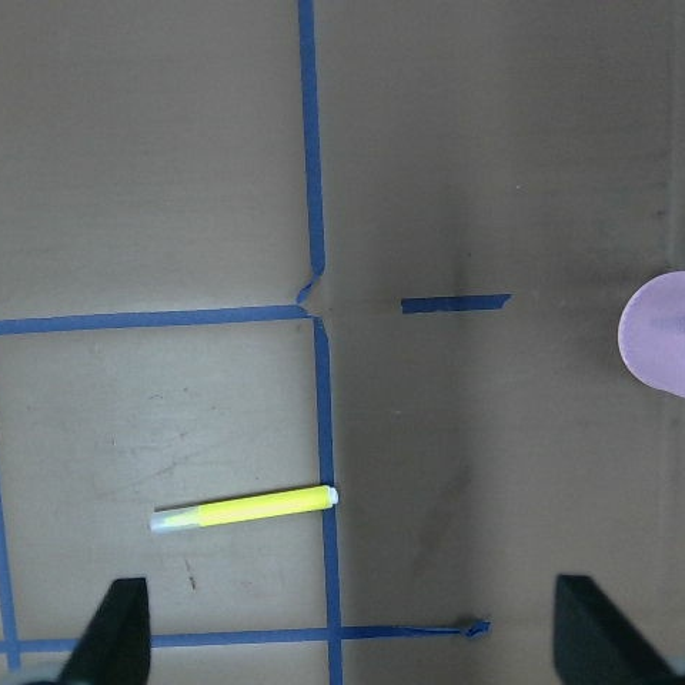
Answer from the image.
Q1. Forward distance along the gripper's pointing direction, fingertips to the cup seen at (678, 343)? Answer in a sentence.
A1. It's 0.219 meters.

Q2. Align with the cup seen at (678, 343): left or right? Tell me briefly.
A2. Hmm, right.

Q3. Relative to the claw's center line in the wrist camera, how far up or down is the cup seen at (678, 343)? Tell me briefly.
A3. Around 0.036 meters up, I think.

